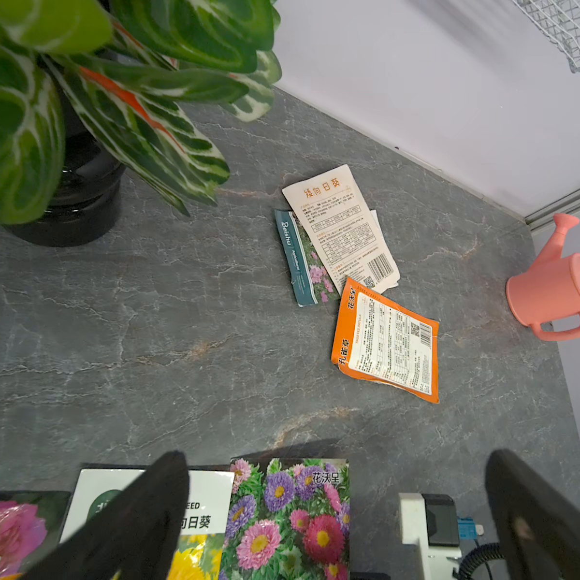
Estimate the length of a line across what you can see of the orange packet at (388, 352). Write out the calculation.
Actual span ≈ 10.6 cm
Edge pixels: (379, 382), (403, 308)
Apparent span = √((403 − 379)² + (382 − 308)²) = 78 px
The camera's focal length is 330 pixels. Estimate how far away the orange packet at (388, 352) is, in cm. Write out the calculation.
Depth = focal length × actual span ÷ apparent span = 330 × 10.6 ÷ 78 = 44.8 cm
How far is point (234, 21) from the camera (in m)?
0.122
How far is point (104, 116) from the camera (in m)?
0.108
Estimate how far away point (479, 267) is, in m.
0.603
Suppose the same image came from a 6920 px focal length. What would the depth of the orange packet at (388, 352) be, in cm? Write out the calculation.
Depth = focal length × actual span ÷ apparent span = 6920 × 10.6 ÷ 78 = 940.4 cm
